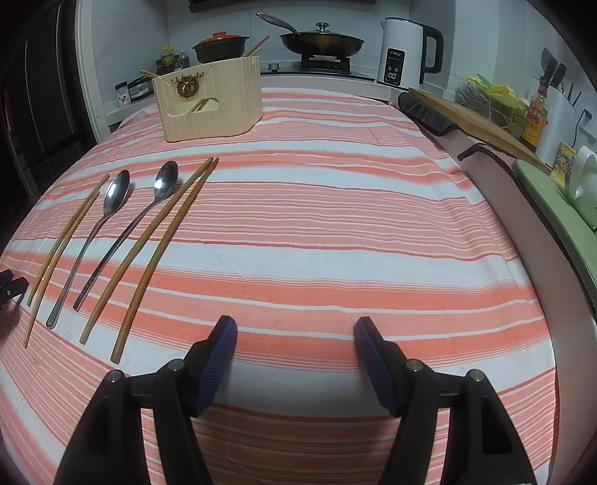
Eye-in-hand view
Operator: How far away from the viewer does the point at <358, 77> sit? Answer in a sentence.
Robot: In this image, the depth of the point at <358, 77> is roughly 21.6 in.
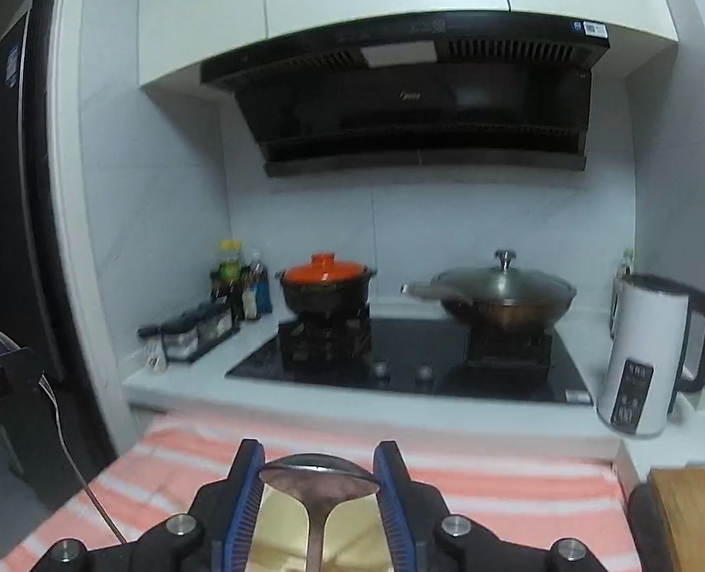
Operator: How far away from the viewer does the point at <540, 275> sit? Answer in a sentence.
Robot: In this image, the depth of the point at <540, 275> is roughly 32.2 in.
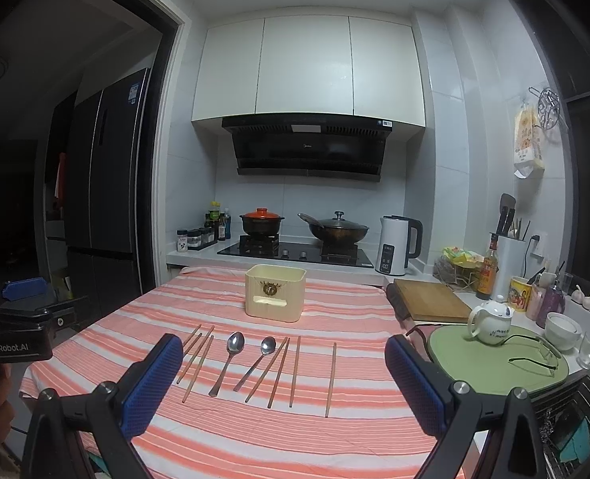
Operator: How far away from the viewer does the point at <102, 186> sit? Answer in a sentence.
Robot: In this image, the depth of the point at <102, 186> is roughly 41.9 in.
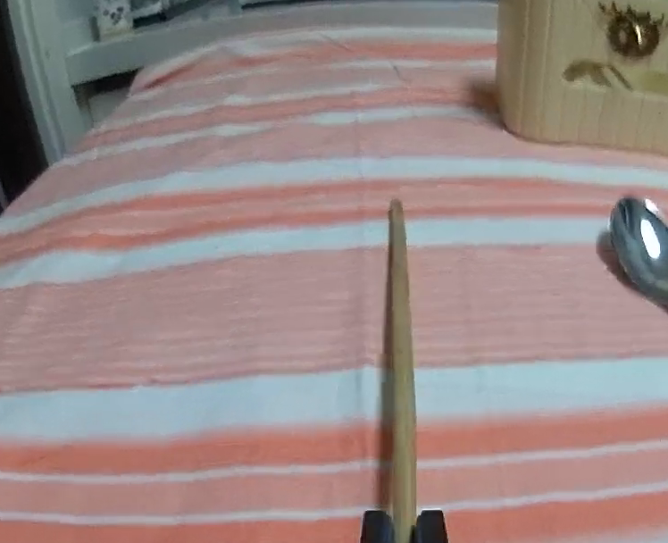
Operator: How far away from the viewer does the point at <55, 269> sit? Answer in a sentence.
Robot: In this image, the depth of the point at <55, 269> is roughly 11.6 in.
